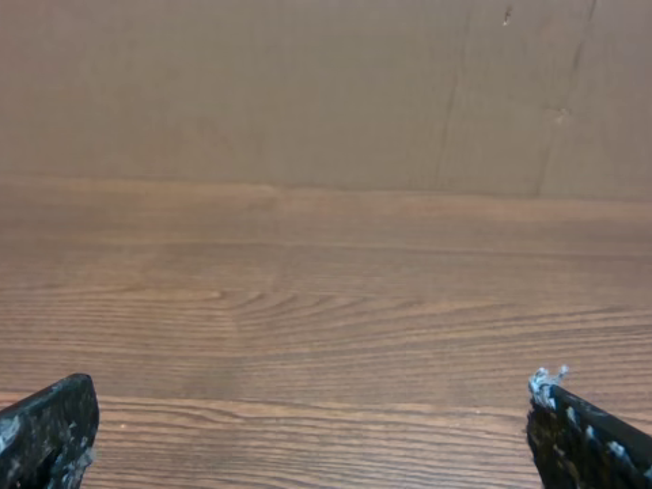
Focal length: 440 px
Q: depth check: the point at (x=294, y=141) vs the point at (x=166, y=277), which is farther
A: the point at (x=294, y=141)
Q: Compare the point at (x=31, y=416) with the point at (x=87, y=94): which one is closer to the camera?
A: the point at (x=31, y=416)
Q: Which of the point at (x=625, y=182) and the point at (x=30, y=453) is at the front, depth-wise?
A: the point at (x=30, y=453)
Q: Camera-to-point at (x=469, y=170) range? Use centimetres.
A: 61.3 cm
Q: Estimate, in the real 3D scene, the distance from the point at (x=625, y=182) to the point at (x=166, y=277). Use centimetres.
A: 61.8 cm
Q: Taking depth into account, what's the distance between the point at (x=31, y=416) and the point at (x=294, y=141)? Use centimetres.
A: 54.8 cm
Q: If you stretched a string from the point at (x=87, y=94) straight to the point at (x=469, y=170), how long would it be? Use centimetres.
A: 51.8 cm
